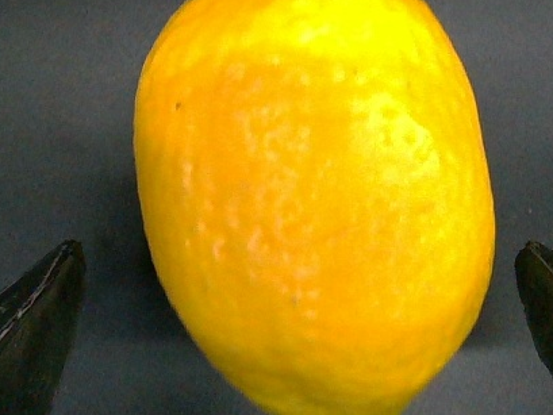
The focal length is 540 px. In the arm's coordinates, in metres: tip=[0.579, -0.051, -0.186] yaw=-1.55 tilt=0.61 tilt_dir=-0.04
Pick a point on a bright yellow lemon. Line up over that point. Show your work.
Bright yellow lemon: at (314, 191)
Spot straight below the gripper: (292, 262)
Gap right in the image ≈ -0.002 m
Gap up in the image ≈ 0.013 m
Image right, in the arm's axes = (cos(yaw), sin(yaw)) = (cos(-1.55), sin(-1.55)) = (0.021, -1.000)
Image up, in the arm's axes = (-sin(yaw), cos(yaw)) = (1.000, 0.021)
Move = gap right × image right + gap up × image up = -0.002 × (0.021, -1.000) + 0.013 × (1.000, 0.021) = (0.013, 0.002) m
Goal = tip + move = (0.579, -0.051) + (0.013, 0.002) = (0.592, -0.049) m
Length of the move = √(0.013² + 0.002²) = 0.013 m
Lined up already (within 0.02 m)? 0.013 < 0.02, so yes
